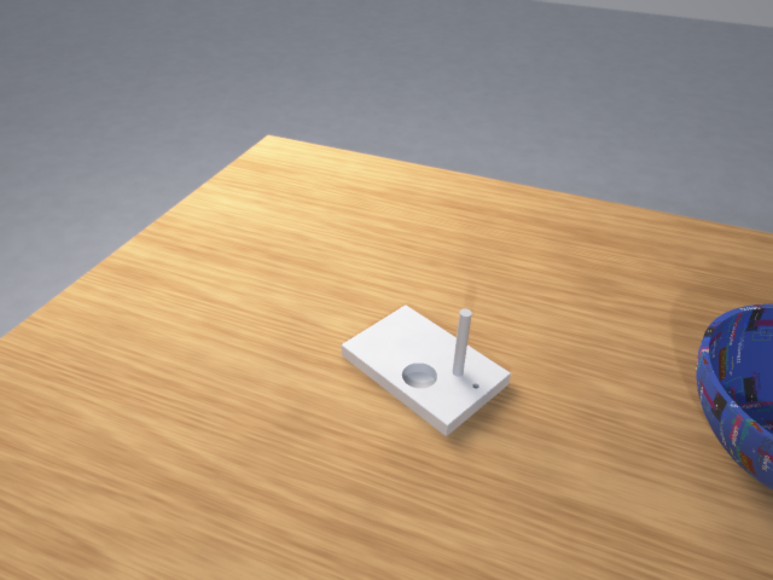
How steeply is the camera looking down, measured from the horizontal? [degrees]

38 degrees

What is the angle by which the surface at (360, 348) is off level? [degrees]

1 degree

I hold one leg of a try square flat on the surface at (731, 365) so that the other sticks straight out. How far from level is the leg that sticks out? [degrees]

32 degrees

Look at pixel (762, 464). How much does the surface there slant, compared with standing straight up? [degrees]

20 degrees

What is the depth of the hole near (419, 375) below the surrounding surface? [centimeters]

1.0 centimetres

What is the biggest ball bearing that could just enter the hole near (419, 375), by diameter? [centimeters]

2.6 centimetres

